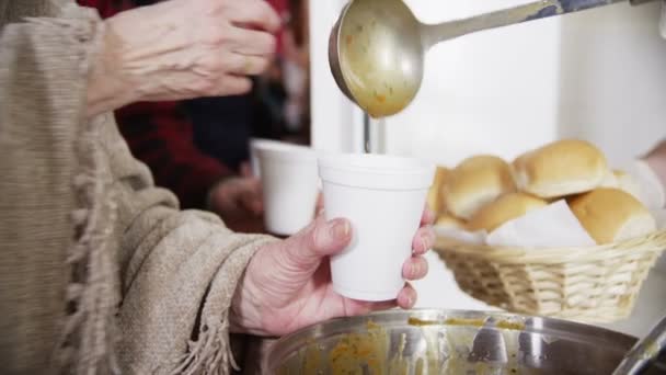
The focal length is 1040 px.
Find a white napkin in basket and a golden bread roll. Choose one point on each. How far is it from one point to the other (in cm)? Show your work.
White napkin in basket: at (542, 229), depth ≈ 94.7 cm
Golden bread roll: at (560, 169), depth ≈ 99.0 cm
Difference across the image ≈ 6.1 cm
Depth difference = 99.0 - 94.7 = 4.3 cm
Straight-line distance = √(difference across the image² + depth difference²) = √(6.1² + 4.3²) = 7.5 cm
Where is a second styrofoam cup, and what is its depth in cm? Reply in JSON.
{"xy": [374, 218], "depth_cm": 78.5}
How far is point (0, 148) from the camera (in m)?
0.677
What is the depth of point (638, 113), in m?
1.182
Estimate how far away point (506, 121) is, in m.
1.263
